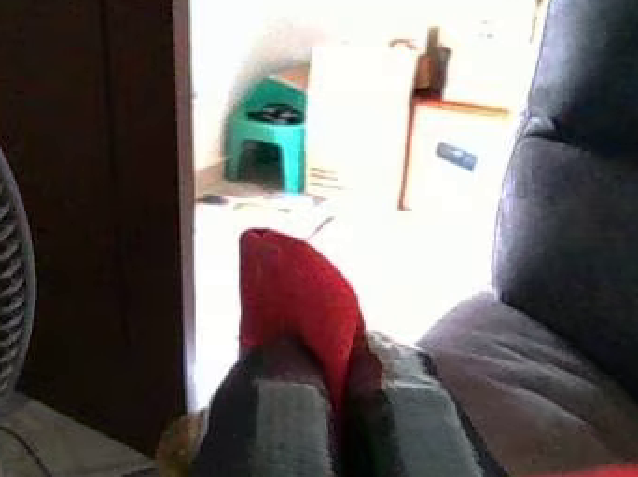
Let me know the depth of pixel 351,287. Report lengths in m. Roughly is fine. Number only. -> 0.09
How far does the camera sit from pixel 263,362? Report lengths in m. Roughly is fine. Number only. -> 0.08
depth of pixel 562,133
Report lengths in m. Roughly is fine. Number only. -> 0.85
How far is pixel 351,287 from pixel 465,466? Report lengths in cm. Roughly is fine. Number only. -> 3
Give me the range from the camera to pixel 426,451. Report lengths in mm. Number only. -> 65
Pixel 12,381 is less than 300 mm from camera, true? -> No
